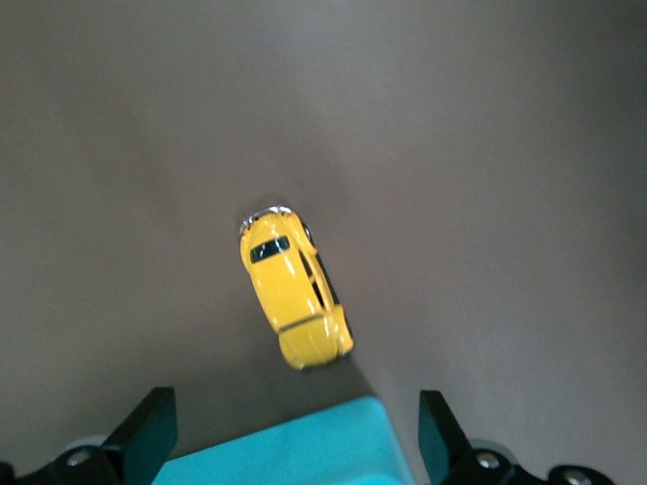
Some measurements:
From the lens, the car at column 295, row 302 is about 25.4 centimeters away.
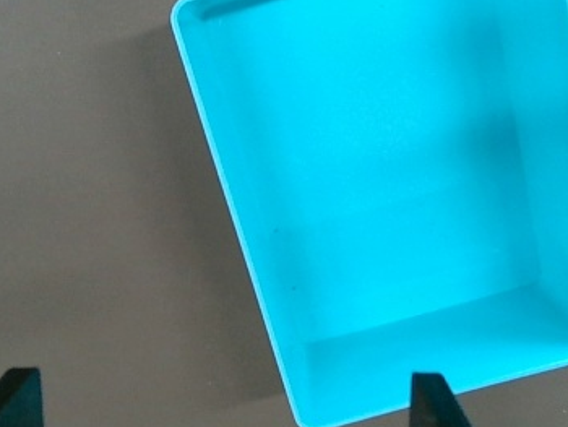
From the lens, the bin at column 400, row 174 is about 49.3 centimeters away.
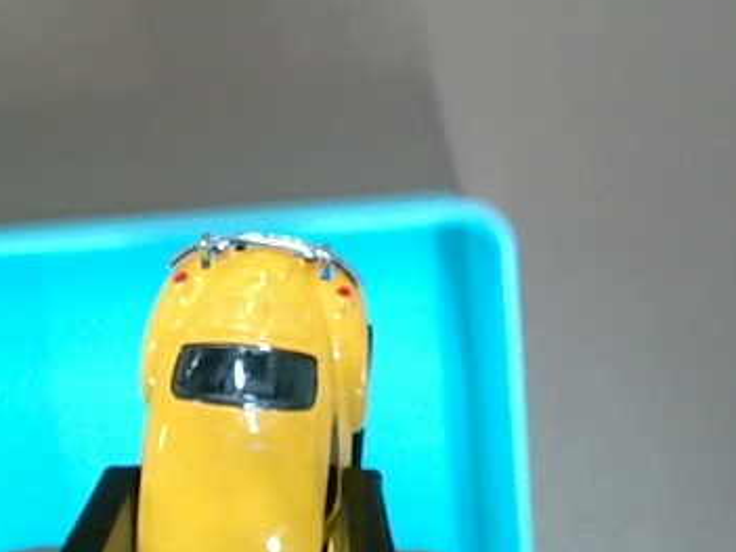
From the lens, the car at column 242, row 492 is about 14.3 centimeters away.
